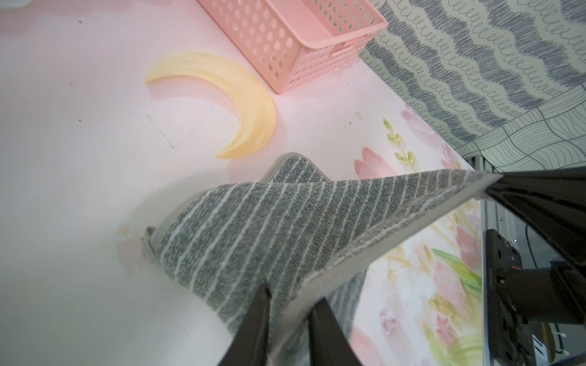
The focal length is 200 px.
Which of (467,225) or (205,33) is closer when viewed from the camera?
(205,33)

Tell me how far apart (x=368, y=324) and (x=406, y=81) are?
49.4cm

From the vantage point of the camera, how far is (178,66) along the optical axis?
0.803 feet

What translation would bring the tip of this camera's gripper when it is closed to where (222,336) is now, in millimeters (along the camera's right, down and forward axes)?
(-52, 65, 64)

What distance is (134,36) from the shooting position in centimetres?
23.6

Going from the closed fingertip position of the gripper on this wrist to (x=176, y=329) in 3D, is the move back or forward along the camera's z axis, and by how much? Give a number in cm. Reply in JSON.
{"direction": "forward", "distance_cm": 5.5}

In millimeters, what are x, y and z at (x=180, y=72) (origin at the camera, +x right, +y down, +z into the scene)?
(-129, -117, 242)

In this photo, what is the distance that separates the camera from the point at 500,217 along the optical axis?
1.354ft

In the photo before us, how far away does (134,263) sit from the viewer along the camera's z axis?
0.156 meters

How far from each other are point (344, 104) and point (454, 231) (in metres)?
0.266

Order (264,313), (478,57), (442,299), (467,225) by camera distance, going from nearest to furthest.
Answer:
(264,313) < (442,299) < (467,225) < (478,57)

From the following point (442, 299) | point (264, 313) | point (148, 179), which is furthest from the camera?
point (442, 299)

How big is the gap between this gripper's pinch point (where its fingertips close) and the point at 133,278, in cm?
13.1

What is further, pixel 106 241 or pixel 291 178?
pixel 291 178

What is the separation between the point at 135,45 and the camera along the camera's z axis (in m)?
0.232

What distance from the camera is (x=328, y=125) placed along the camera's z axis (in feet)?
1.028

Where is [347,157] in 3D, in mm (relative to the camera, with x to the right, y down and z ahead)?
(85, -30, 303)

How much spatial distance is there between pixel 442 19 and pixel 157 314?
59.9 cm

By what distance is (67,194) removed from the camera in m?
0.156

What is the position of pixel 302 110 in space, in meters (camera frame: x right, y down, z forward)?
(0.019, -0.094, 0.303)

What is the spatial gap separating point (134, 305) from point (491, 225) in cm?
54.7

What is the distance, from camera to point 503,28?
1.186 ft

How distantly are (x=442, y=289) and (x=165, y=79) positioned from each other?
421mm

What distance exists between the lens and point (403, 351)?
0.706 feet

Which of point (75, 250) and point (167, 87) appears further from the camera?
point (167, 87)

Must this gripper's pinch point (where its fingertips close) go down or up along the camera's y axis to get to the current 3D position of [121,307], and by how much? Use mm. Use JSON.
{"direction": "down", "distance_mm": 34}

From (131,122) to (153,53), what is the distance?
9.4cm
